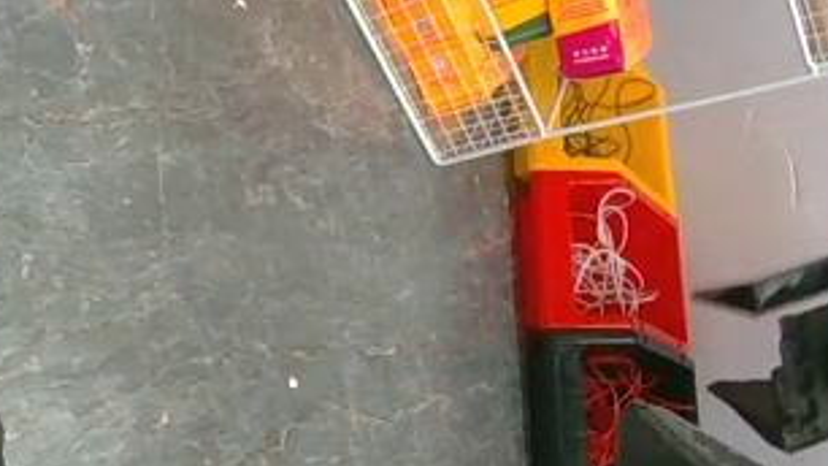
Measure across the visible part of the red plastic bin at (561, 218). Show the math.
Physical size ≈ 12.0 cm
Edges: (602, 172), (602, 329)
Size in pixels = 329 − 172 = 157 px
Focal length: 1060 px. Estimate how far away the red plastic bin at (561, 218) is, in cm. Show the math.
Depth = focal length × physical size ÷ size in pixels = 1060 × 12.0 ÷ 157 = 81.0 cm
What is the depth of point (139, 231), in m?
0.47
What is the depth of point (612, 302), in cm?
78.0
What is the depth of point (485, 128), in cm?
67.9
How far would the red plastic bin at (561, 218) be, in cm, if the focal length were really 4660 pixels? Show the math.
Depth = focal length × physical size ÷ size in pixels = 4660 × 12.0 ÷ 157 = 356.2 cm
